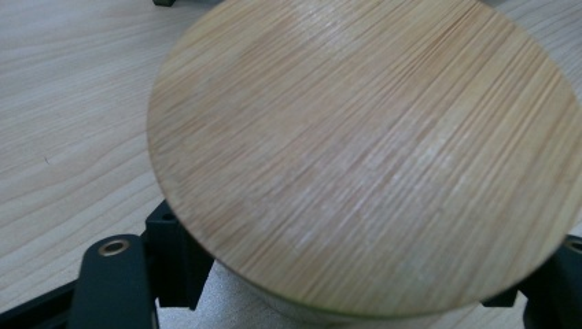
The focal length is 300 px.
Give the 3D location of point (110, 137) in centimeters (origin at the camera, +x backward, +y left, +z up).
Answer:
(-12.9, 7.8, 1.2)

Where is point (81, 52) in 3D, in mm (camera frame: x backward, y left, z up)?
(-155, 110, 59)

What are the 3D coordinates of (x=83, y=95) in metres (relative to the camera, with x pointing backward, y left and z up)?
(-0.140, 0.099, 0.033)

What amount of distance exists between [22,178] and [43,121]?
0.097 feet

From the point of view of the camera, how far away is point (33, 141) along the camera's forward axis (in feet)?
0.413

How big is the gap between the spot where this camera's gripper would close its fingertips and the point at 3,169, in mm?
125

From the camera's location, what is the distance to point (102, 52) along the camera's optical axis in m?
0.156

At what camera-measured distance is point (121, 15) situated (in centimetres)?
17.2

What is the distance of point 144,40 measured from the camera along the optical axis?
0.531 ft

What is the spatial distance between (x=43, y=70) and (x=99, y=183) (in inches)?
3.11

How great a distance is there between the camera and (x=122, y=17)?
172 mm

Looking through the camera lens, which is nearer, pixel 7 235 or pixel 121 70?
pixel 7 235

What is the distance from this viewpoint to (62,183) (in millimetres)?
117

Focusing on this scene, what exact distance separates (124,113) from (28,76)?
0.188 ft

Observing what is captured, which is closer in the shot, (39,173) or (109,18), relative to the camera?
(39,173)

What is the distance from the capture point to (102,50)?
0.516ft

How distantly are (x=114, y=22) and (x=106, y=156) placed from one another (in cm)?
9.3

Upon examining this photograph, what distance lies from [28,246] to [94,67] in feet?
0.298

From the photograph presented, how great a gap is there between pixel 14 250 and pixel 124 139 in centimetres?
5.4

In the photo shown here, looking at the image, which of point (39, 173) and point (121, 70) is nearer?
point (39, 173)

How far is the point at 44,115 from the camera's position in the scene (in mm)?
133

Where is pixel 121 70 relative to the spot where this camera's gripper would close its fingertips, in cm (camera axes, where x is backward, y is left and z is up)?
(-3.6, 9.5, 5.5)

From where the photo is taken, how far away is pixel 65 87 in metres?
0.143
